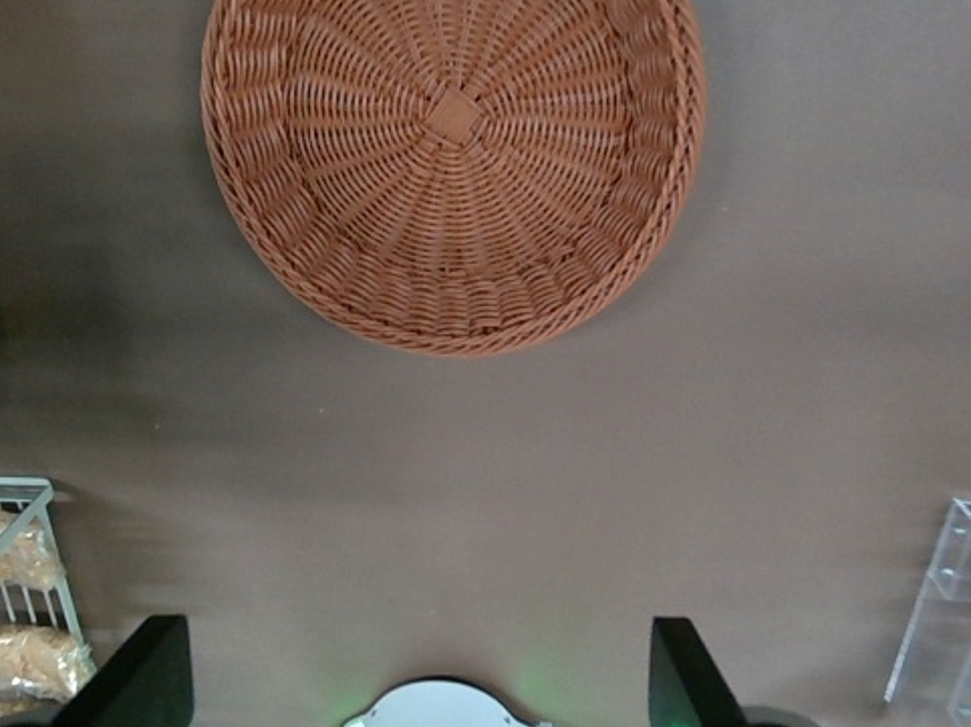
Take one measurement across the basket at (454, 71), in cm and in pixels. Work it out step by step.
Actual span ≈ 29.4 cm
Edges: (204, 120), (702, 120)
Apparent span = 702 − 204 = 498 px
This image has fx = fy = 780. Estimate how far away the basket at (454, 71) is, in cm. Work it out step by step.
Distance from the camera = focal length × actual span ÷ apparent span = 780 × 29.4 ÷ 498 = 46.0 cm
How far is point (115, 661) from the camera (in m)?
0.13
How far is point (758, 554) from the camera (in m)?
0.64
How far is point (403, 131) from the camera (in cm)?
50.2
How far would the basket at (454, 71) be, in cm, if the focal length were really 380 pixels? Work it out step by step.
Distance from the camera = focal length × actual span ÷ apparent span = 380 × 29.4 ÷ 498 = 22.4 cm
